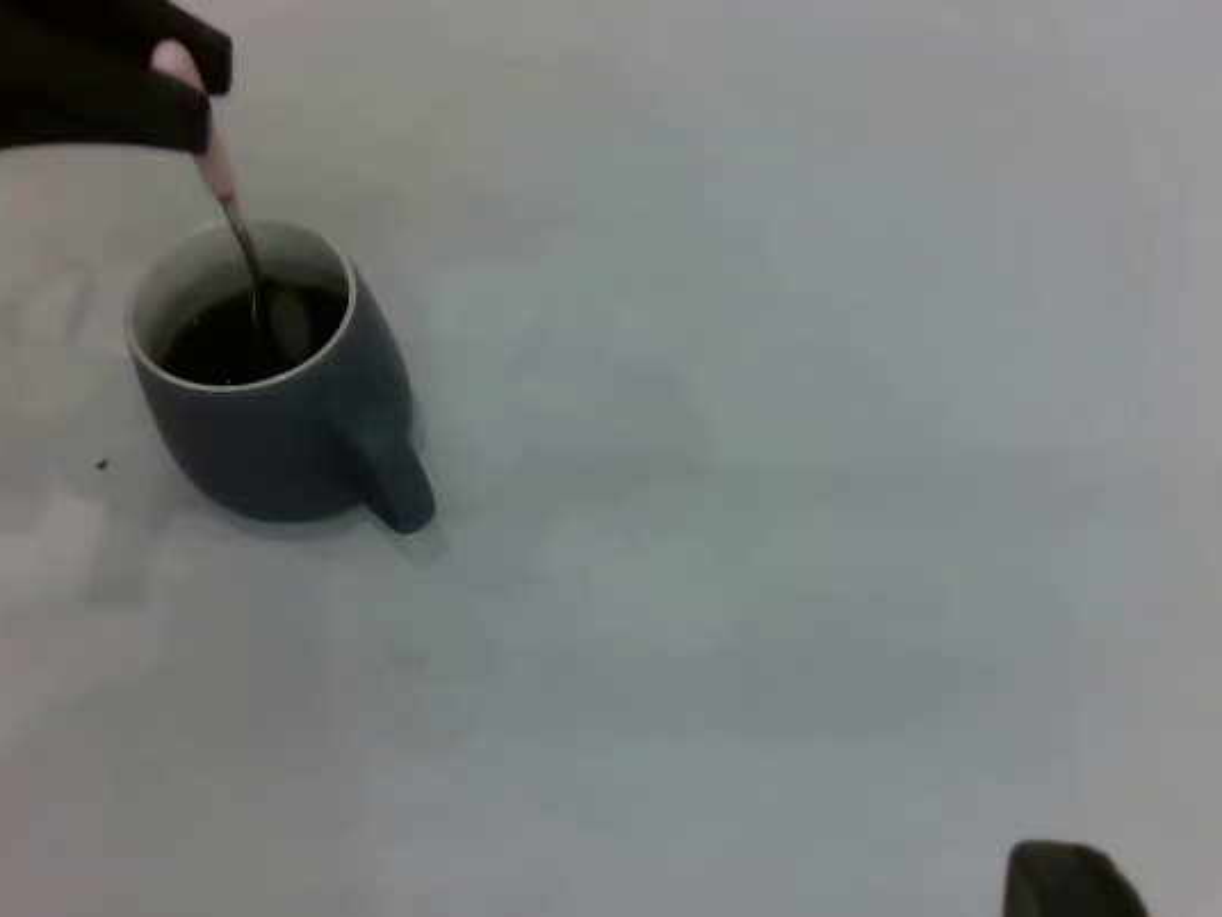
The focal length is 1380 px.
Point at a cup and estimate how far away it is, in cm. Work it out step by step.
Position in the image: (308, 443)
Endpoints: (154, 415), (399, 358)
Size in the image = √((399 - 154)² + (415 - 358)²) = 252 px
Real size ≈ 9.1 cm
Distance = focal length · real size / size in the image = 1380 · 9.1 / 252 = 49.8 cm
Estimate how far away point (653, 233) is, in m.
0.624
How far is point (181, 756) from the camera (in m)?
0.497
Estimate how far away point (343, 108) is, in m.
0.660
